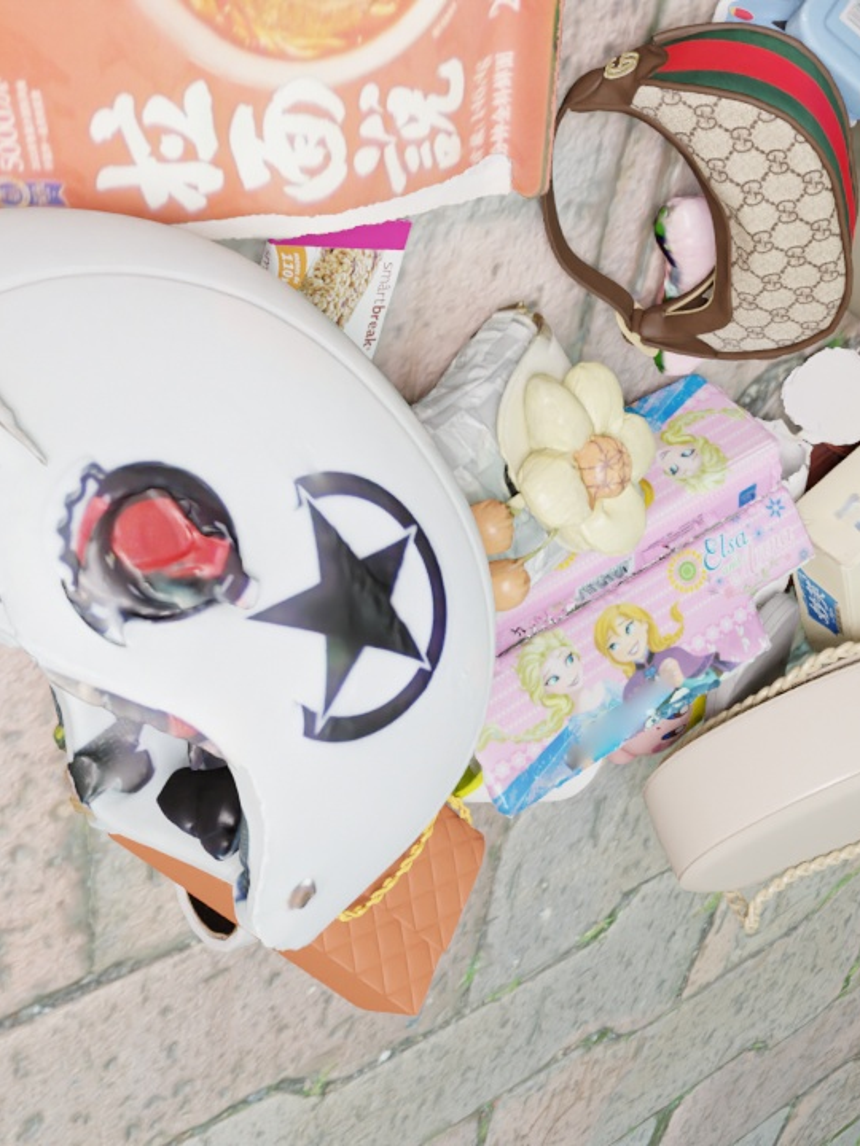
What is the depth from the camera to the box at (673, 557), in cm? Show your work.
Opposite edges: (721, 394), (502, 814)
Actual size parallel to the image plane: about 24.1 cm
Size in pixels = sqrt((721 - 502)^2 + (814 - 394)^2) = 474 px
Focal length: about 1460 px
Distance = focal length * actual size / size in pixels = 1460 * 24.1 / 474 = 74.2 cm
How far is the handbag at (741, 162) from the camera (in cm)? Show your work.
Opposite edges: (703, 23), (703, 358)
Actual size parallel to the image plane: about 15.1 cm
Size in pixels = 358 - 23 = 335 px
Distance = focal length * actual size / size in pixels = 1460 * 15.1 / 335 = 65.8 cm
